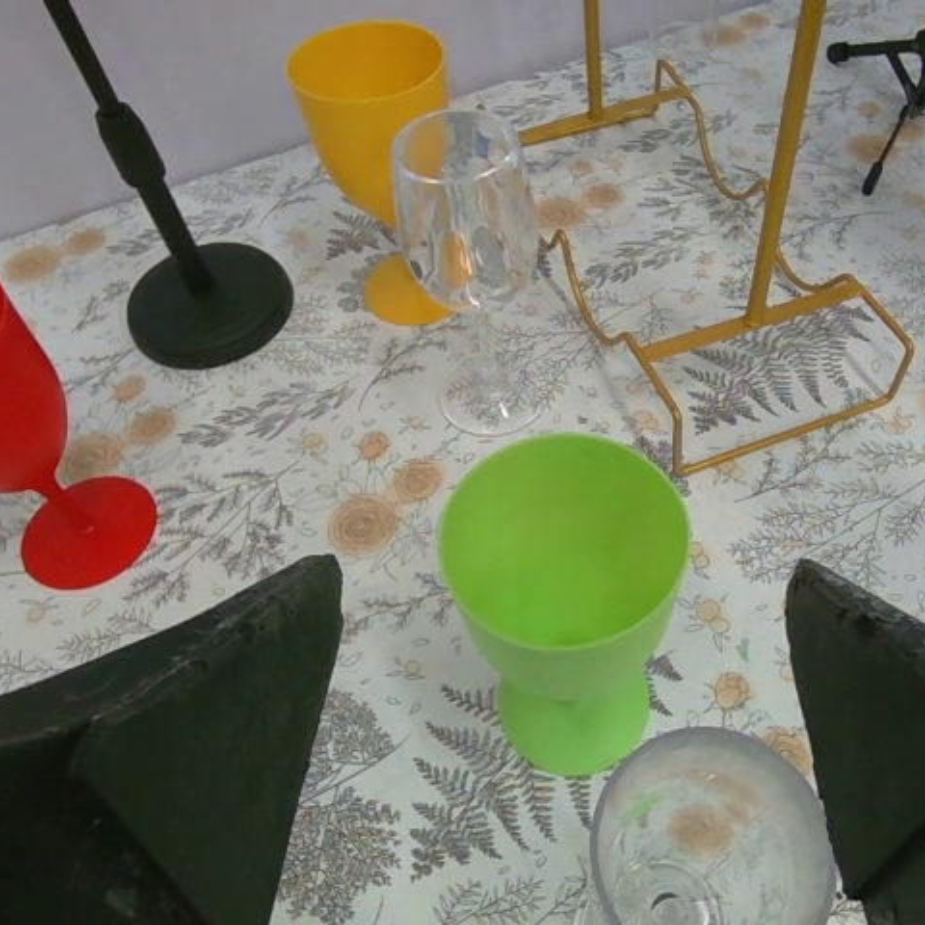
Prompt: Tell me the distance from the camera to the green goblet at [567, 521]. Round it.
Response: Depth: 33 centimeters.

